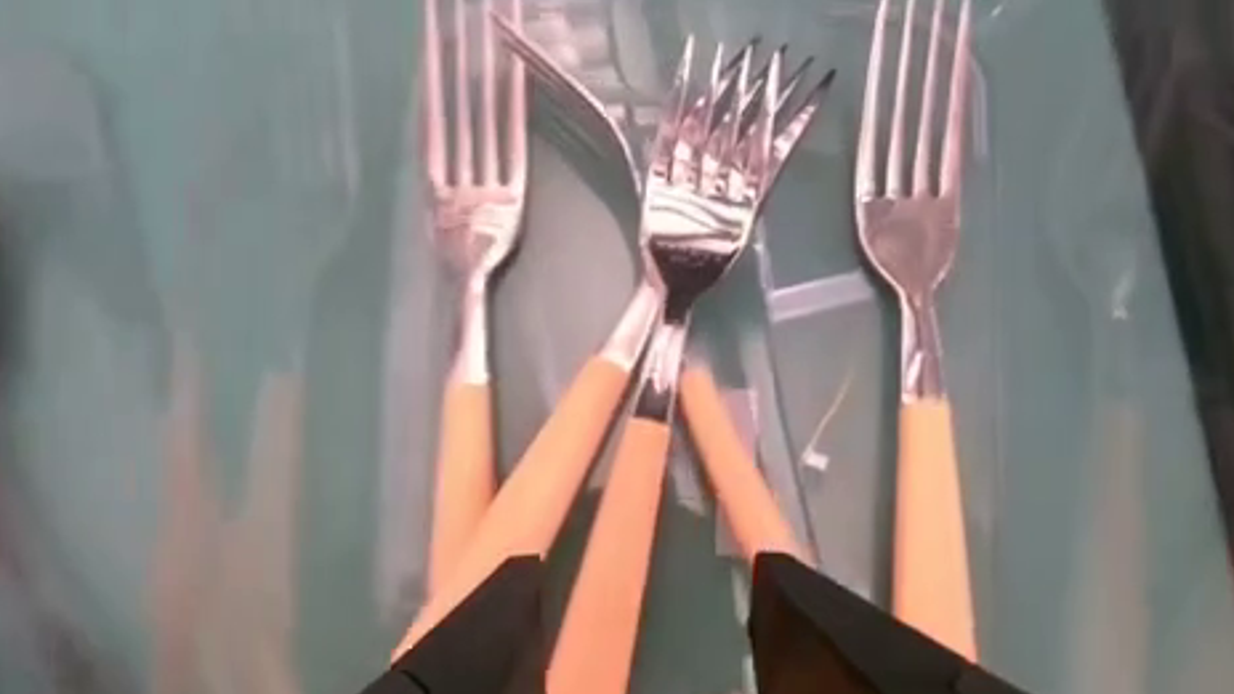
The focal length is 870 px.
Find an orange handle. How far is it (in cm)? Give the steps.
Position in the image: (464, 493)
Edges: (459, 556), (472, 384)
Size in the image = sqrt((472 - 459)^2 + (556 - 384)^2) = 172 px
Physical size ≈ 4.1 cm
Distance = focal length * physical size / size in the image = 870 * 4.1 / 172 = 20.7 cm
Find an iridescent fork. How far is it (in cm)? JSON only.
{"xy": [908, 206], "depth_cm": 20.9}
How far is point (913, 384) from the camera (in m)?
0.203
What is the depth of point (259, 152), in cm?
22.2
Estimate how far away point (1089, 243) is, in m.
0.209
